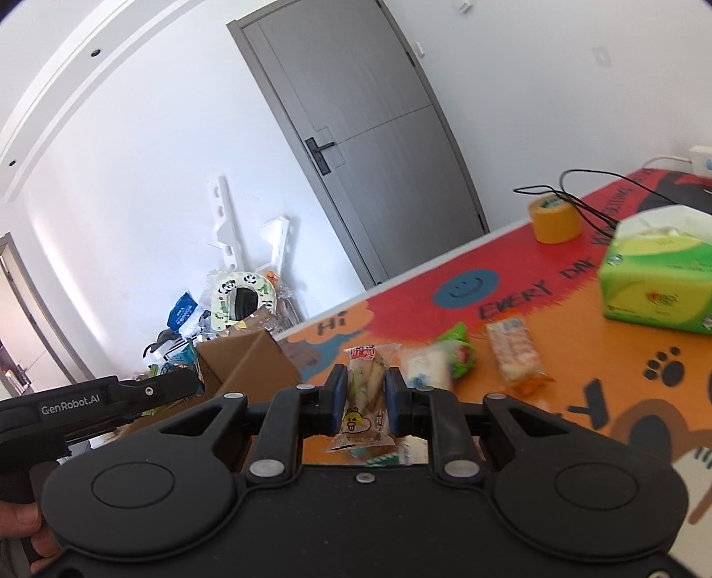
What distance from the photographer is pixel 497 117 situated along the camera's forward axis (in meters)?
1.144

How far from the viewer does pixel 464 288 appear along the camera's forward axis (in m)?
0.448

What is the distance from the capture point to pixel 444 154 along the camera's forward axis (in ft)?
5.964

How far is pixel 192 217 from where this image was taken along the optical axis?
1834mm

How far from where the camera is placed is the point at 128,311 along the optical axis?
2.038 meters

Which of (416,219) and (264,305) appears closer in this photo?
(264,305)

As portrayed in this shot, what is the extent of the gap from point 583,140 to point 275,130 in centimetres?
157.3

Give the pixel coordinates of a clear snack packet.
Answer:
(364, 396)

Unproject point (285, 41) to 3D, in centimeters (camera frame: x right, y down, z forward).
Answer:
(-46.5, -145.8, 147.2)

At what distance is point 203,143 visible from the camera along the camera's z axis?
1.670 metres

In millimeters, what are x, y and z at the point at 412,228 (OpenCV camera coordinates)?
(286, -394, 1987)

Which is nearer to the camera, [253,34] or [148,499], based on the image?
[148,499]

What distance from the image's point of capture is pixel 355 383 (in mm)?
128

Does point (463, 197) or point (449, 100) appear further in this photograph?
point (463, 197)

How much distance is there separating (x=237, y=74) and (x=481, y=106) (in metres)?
1.364

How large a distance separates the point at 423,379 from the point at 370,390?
15.0cm

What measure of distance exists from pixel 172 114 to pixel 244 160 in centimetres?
60.5

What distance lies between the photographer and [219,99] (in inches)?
62.07
